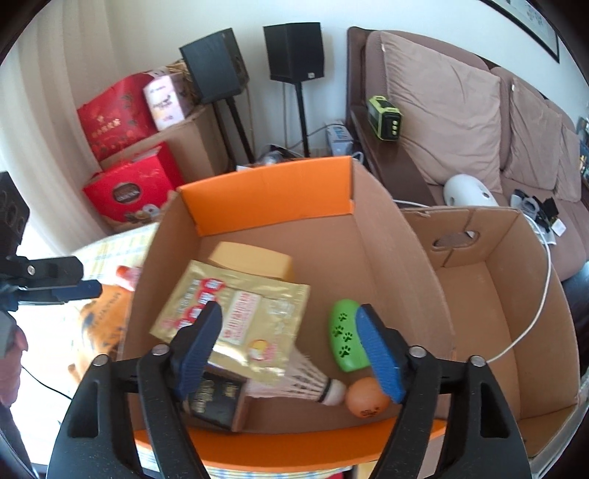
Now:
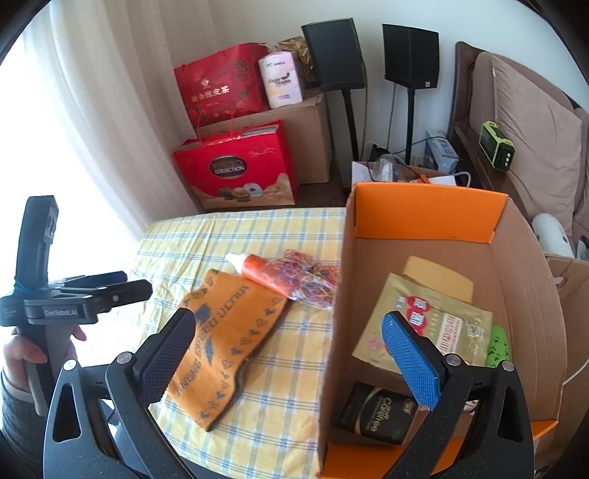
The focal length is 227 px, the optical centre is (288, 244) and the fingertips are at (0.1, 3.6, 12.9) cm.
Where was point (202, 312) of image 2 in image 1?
[89, 318]
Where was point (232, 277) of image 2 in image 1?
[111, 287]
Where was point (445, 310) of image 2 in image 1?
[240, 288]
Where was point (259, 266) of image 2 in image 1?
[123, 274]
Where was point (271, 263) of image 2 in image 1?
[131, 270]
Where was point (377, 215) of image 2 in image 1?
[212, 211]
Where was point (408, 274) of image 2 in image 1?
[213, 259]
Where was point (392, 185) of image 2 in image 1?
[210, 182]
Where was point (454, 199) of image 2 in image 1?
[284, 177]
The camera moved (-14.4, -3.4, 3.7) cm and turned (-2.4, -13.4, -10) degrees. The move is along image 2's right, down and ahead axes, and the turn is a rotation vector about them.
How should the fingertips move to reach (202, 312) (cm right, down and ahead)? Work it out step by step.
In image 1: (89, 318)
Lens distortion: too large to triangulate
Estimated depth: about 26.0 cm
Right of the camera: about -10.7 cm
Down from the camera: about 8.4 cm
Offset = (right, down, depth) - fingertips = (-10.7, 8.4, 26.0) - (0.1, 3.6, 12.9) = (-10.8, 4.8, 13.1) cm
If I closed now, would that point be between the fingertips? no
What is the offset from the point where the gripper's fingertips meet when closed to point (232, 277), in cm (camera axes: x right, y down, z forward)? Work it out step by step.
In image 1: (111, 287)
Lens distortion: too large to triangulate
Estimated depth: about 30.4 cm
Right of the camera: about -7.8 cm
Down from the camera: about 4.5 cm
Offset = (right, down, depth) - fingertips = (-7.8, 4.5, 30.4) - (0.1, 3.6, 12.9) = (-7.9, 0.9, 17.5) cm
If I closed now, would that point be between the fingertips? no
